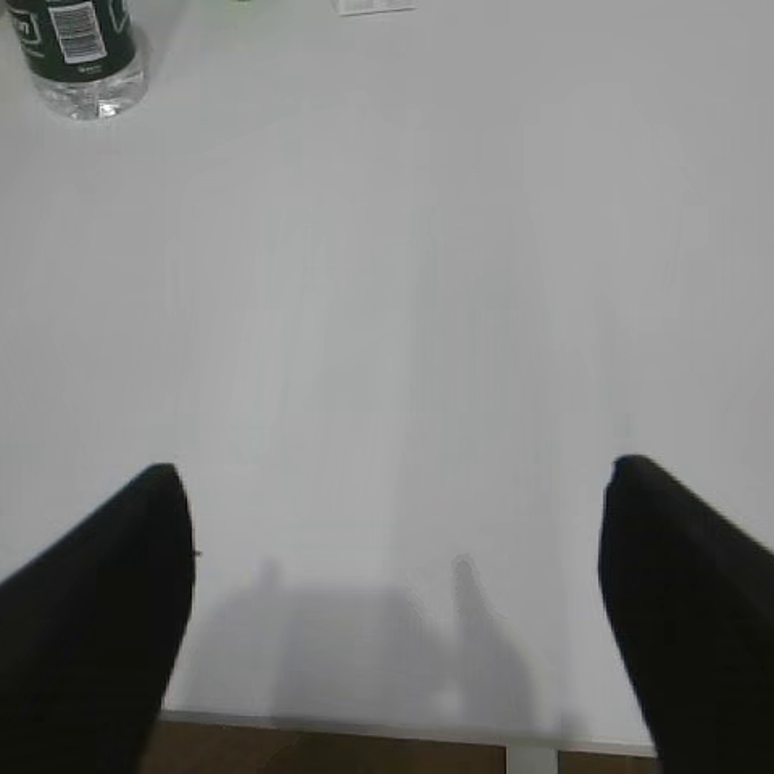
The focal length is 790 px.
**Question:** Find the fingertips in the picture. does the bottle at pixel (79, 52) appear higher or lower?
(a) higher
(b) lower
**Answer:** a

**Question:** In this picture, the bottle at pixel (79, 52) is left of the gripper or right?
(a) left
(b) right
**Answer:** a

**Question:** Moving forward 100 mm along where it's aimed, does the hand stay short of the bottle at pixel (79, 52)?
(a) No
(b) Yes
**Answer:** b

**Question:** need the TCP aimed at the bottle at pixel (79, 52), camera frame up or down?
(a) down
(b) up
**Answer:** b

